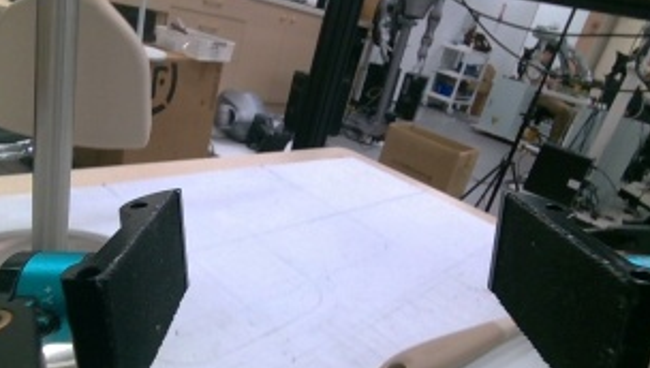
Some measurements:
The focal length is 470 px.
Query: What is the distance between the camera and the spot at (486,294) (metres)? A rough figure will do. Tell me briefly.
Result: About 0.4 m from the camera.
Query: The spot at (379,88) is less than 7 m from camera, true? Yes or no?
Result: yes
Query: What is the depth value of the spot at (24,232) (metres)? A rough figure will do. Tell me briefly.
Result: The camera is 0.3 m from the spot at (24,232).
